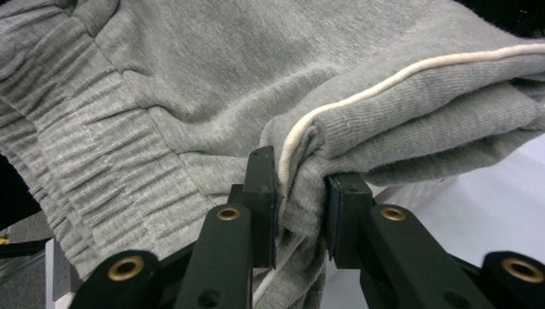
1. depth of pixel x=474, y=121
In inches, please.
about 3.4 in
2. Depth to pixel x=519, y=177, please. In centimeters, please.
about 22.2 cm
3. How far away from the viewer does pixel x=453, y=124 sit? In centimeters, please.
about 8.5 cm
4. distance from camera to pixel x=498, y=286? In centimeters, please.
about 5.3 cm
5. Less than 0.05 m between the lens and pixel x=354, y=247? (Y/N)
N
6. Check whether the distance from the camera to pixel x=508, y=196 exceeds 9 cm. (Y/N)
Y
